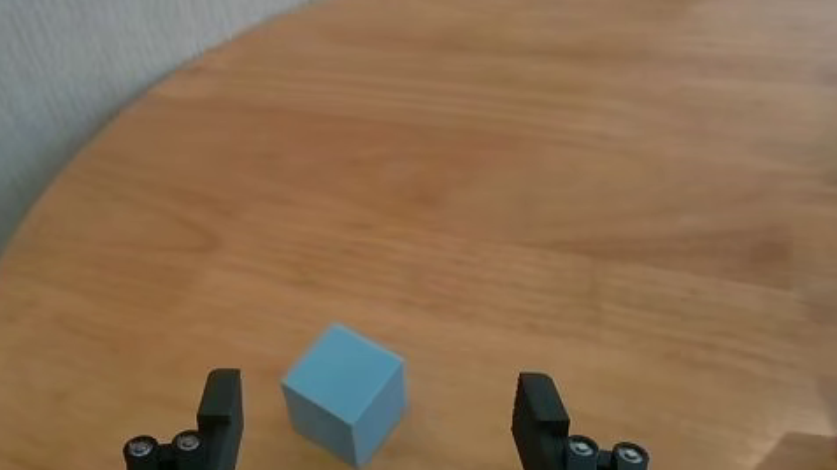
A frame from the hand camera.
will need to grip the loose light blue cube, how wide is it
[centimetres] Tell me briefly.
Looks like 4.2 cm.
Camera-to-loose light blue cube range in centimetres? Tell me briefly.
Estimated at 22.3 cm.
